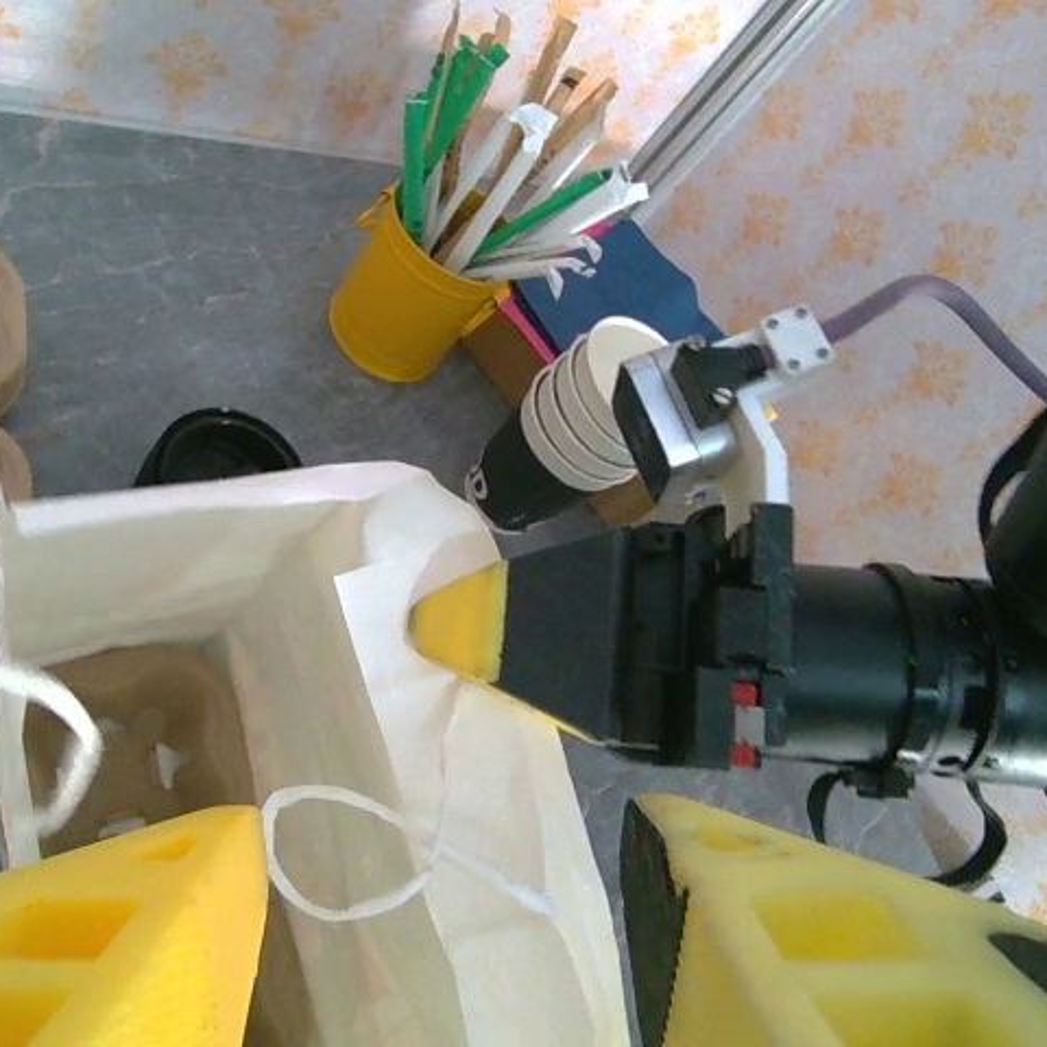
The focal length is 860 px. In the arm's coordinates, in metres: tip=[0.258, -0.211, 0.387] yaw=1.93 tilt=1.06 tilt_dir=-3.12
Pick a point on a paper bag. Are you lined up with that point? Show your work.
Paper bag: pixel (289, 576)
Spot straight below the gripper: (27, 968)
Error right in the image ≈ 0.037 m
Error up in the image ≈ 0.114 m
Image right, in the arm's axes = (cos(yaw), sin(yaw)) = (cos(1.93), sin(1.93)) = (-0.352, 0.936)
Image up, in the arm's axes = (-sin(yaw), cos(yaw)) = (-0.936, -0.352)
Move = error right × image right + error up × image up = 0.037 × (-0.352, 0.936) + 0.114 × (-0.936, -0.352) = (-0.120, -0.005) m
New position = tip + move = (0.258, -0.211) + (-0.120, -0.005) = (0.138, -0.216) m
Length of the move = √((-0.120)² + (-0.005)²) = 0.120 m
Lined up (within 0.02 m)? 0.120 ≥ 0.02, so no
